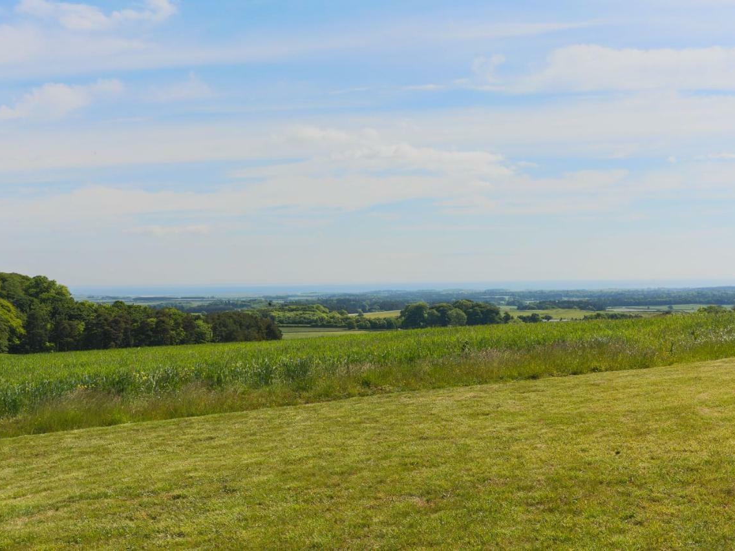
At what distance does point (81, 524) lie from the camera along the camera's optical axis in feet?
21.7

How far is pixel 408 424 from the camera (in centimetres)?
1033

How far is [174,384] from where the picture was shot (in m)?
17.2

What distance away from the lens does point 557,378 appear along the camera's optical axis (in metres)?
15.0

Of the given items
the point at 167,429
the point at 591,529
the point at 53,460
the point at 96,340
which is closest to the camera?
the point at 591,529

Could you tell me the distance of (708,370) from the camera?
1327 cm

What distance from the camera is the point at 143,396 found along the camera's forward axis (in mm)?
15612

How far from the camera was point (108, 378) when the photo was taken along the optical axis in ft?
57.6

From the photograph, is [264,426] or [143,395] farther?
[143,395]

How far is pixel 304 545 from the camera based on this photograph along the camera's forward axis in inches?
223

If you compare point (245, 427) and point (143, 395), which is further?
point (143, 395)

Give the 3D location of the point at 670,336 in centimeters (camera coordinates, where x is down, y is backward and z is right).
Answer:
(218, -2109, 1072)

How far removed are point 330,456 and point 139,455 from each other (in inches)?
134

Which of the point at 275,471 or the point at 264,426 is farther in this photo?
the point at 264,426

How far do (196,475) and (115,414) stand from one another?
22.7ft

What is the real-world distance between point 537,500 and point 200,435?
684 cm

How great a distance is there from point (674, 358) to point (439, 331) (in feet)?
56.7

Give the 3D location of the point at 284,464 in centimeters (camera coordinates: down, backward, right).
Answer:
(265, -831, -117)

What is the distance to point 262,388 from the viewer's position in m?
16.1

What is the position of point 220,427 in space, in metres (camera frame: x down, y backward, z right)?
(3.00, -11.60, -2.90)

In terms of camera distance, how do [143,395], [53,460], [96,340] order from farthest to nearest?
1. [96,340]
2. [143,395]
3. [53,460]

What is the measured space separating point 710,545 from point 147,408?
12.5m

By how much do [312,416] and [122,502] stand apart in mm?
5234
